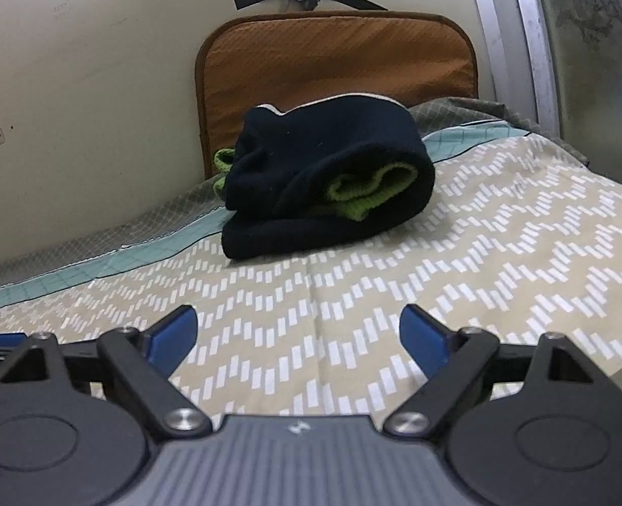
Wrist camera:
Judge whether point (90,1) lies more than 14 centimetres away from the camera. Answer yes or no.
Yes

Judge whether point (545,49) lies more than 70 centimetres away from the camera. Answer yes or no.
No

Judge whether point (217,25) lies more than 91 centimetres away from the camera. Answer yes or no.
No

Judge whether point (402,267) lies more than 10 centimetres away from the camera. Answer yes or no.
Yes

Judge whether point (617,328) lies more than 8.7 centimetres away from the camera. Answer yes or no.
Yes

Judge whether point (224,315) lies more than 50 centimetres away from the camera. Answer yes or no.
No

